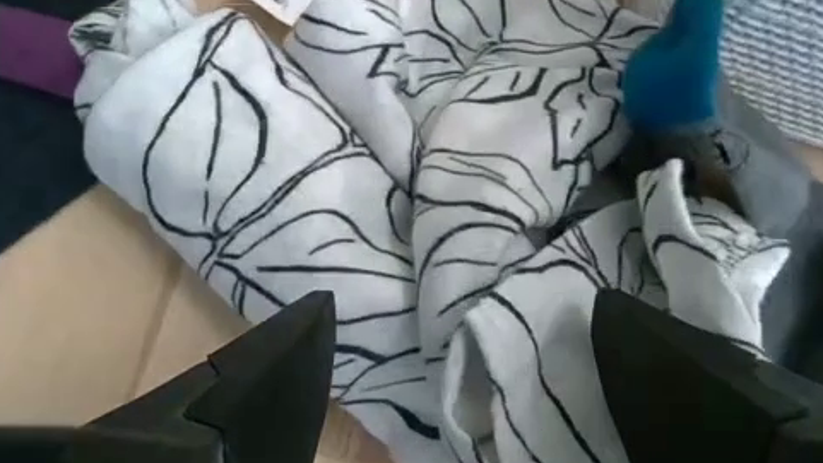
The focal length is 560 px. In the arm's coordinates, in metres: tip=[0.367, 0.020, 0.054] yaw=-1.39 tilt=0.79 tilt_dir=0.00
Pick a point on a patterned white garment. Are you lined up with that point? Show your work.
Patterned white garment: at (367, 168)
Going straight down, the gripper lands at: (453, 322)
Offset right in the image ≈ -0.018 m
Offset up in the image ≈ 0.041 m
Image right, in the arm's axes = (cos(yaw), sin(yaw)) = (cos(-1.39), sin(-1.39)) = (0.180, -0.984)
Image up, in the arm's axes = (-sin(yaw), cos(yaw)) = (0.984, 0.180)
Move = offset right * image right + offset up * image up = -0.018 * (0.180, -0.984) + 0.041 * (0.984, 0.180) = (0.037, 0.025) m
New position = tip + move = (0.367, 0.020) + (0.037, 0.025) = (0.404, 0.045) m
Distance to move = sqrt(0.037^2 + 0.025^2) = 0.045 m
Lined up (within 0.02 m)? 0.045 >= 0.02, so no
